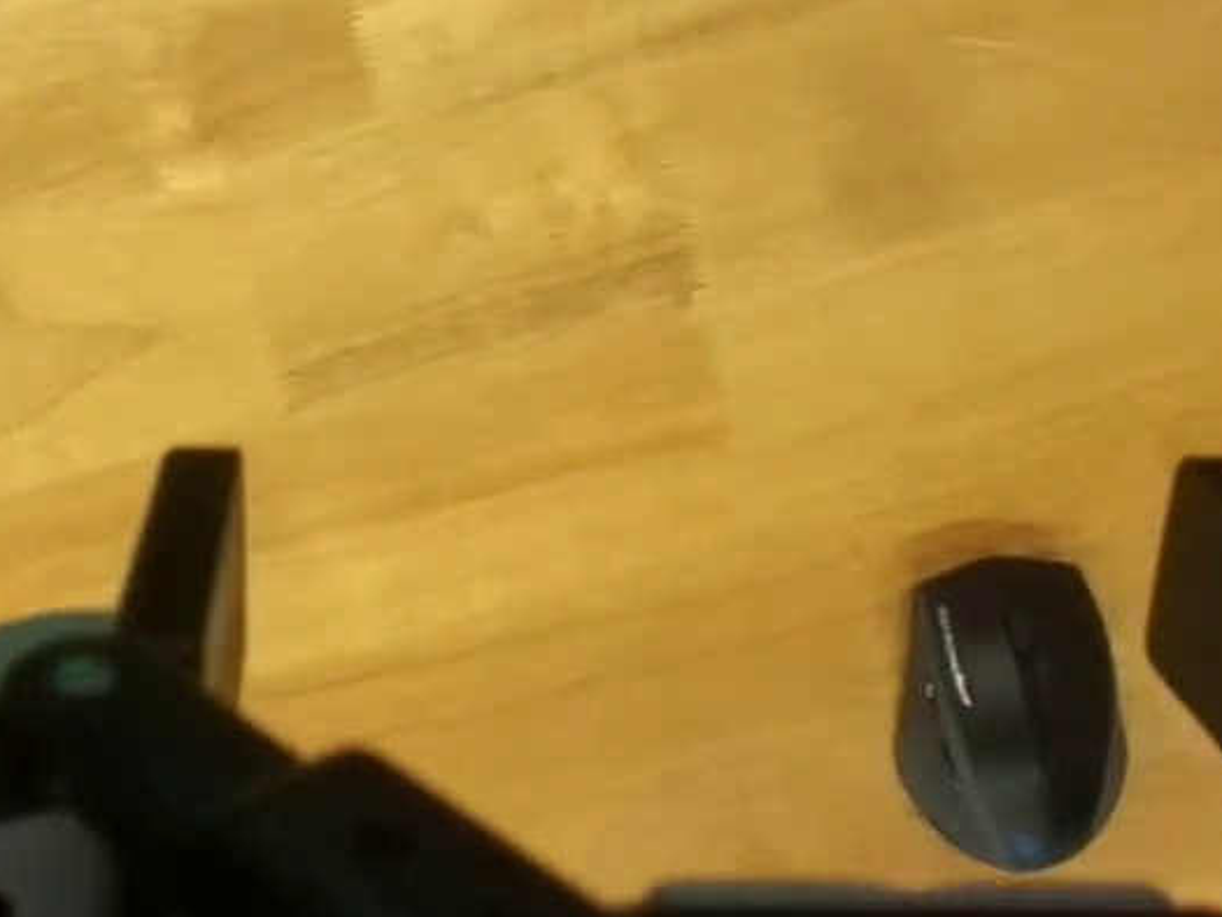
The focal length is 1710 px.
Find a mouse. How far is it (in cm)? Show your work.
Position in the image: (1018, 731)
Edge pixels: (897, 714), (1120, 714)
Size in pixels = 1120 − 897 = 223 px
Physical size ≈ 6.6 cm
Depth = focal length × physical size ÷ size in pixels = 1710 × 6.6 ÷ 223 = 50.6 cm
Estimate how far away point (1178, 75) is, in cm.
53.9
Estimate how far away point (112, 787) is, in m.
0.10
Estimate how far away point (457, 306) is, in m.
0.54
